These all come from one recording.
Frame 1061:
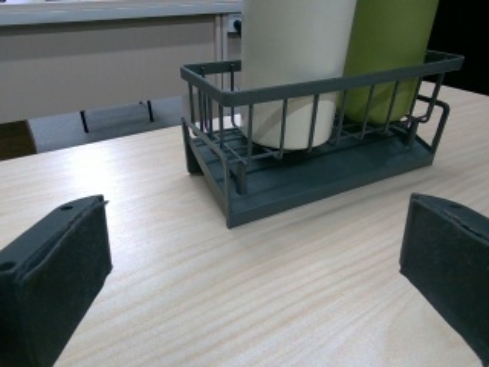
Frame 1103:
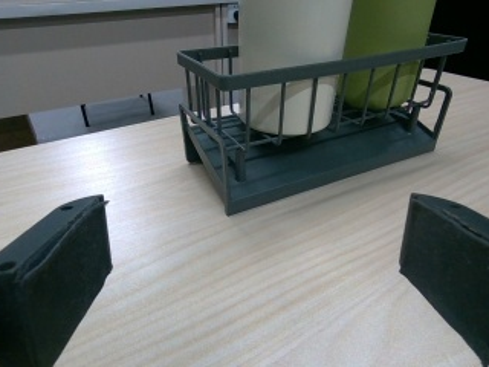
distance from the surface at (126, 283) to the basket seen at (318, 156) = 187 mm.
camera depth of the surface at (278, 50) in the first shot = 226 mm.
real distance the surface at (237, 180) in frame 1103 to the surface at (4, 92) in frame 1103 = 1403 mm.
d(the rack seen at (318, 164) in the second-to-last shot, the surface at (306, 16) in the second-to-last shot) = 129 mm.
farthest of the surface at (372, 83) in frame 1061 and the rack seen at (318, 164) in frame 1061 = The rack seen at (318, 164) in frame 1061.
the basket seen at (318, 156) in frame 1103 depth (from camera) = 294 mm.
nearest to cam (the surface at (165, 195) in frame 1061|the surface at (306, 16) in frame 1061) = The surface at (306, 16) in frame 1061.
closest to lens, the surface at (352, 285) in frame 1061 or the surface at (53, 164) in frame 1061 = The surface at (352, 285) in frame 1061.
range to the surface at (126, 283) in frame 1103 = 198 mm.
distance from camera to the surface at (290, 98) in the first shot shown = 241 mm.
